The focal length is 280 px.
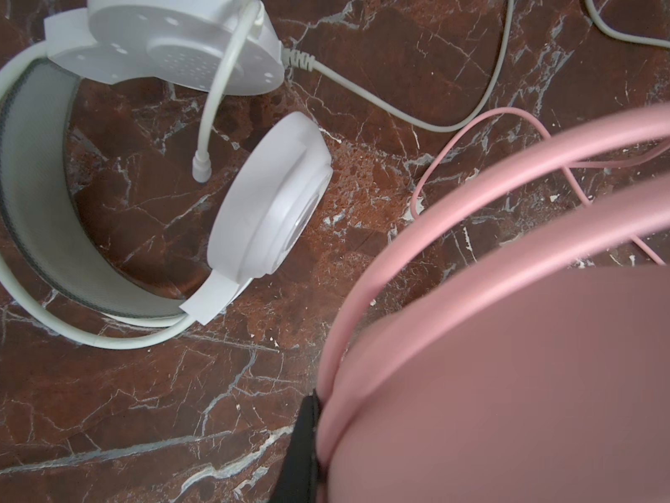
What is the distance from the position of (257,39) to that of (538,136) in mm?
228

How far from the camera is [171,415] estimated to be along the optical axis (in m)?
0.228

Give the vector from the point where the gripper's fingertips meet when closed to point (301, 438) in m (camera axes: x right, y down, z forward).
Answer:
(-0.004, -0.004, -0.019)

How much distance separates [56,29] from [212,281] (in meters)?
0.155

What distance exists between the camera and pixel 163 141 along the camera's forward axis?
0.685 feet

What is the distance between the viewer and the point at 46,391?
0.708ft

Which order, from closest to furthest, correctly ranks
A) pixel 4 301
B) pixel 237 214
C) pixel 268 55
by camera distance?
pixel 237 214 → pixel 268 55 → pixel 4 301

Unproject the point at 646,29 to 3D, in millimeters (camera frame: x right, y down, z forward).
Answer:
(251, -168, 240)

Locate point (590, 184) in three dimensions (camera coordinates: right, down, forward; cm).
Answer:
(21.3, -5.3, 24.6)

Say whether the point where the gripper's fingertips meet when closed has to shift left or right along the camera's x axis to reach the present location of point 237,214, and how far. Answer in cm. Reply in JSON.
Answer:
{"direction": "left", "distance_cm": 3.9}

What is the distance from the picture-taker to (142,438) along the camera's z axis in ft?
0.744

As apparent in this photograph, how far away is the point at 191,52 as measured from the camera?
143 mm

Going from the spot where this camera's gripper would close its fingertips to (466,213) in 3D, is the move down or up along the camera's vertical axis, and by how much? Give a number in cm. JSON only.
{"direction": "up", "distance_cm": 5.8}

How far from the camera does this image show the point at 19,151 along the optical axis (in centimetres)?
16.5

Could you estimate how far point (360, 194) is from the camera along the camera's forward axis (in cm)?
22.8

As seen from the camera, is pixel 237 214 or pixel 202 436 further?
pixel 202 436

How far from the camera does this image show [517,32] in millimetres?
229

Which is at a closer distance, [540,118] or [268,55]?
[268,55]

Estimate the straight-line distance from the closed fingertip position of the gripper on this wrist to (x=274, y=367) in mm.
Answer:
151

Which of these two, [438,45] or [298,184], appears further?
[438,45]

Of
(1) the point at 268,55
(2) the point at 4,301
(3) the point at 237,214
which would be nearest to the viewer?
(3) the point at 237,214

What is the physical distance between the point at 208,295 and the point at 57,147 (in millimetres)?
151

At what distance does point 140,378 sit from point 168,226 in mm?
118

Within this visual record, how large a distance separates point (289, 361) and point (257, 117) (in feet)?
0.603

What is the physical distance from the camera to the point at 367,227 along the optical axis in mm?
231

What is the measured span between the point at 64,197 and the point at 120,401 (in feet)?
0.507

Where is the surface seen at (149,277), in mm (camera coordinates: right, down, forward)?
(-147, 19, 216)
